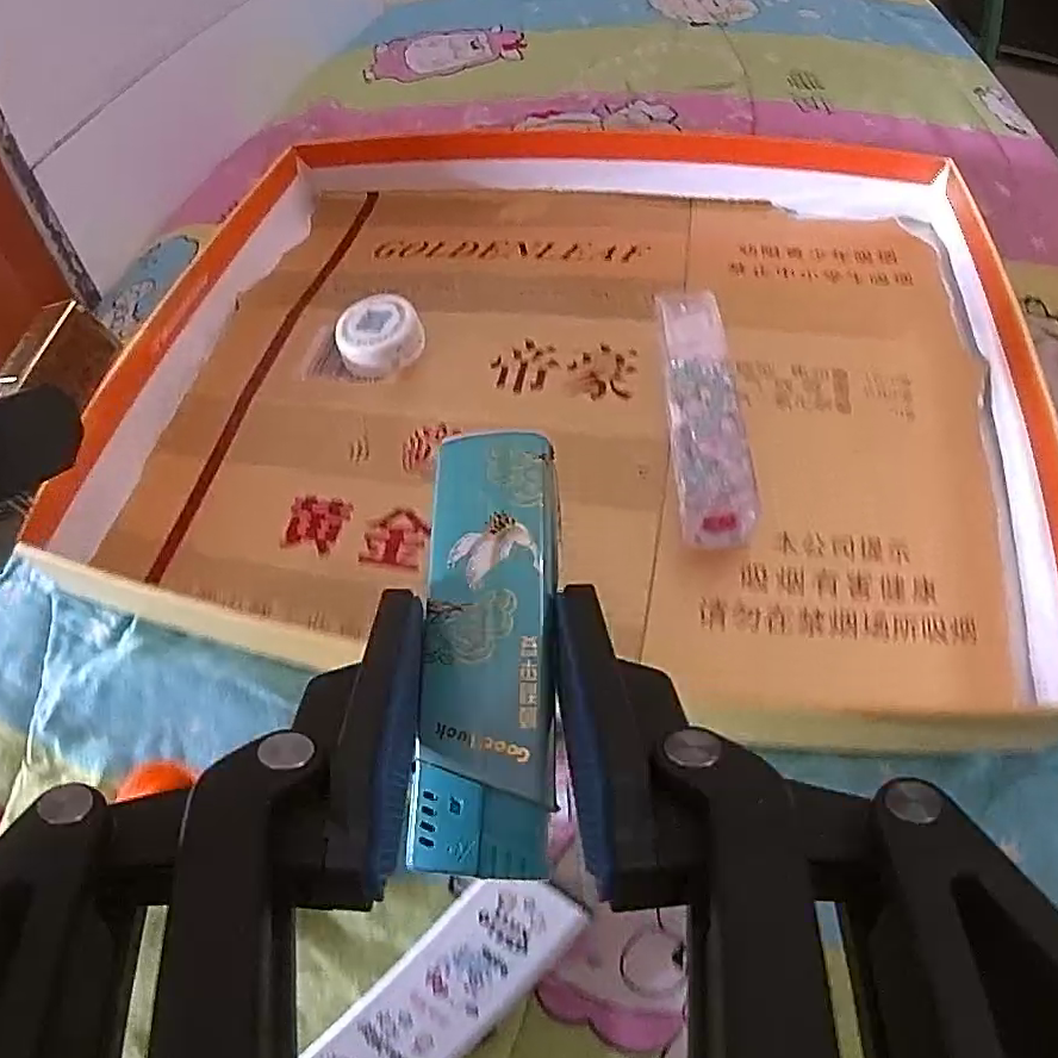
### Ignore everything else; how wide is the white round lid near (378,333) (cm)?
My estimate is 3.1 centimetres.

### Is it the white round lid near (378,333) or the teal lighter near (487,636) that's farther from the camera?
The white round lid.

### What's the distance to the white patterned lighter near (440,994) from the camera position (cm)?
11.8 centimetres from the camera.

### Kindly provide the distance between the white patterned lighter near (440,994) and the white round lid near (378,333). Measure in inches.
Best guess: 7.8 inches.

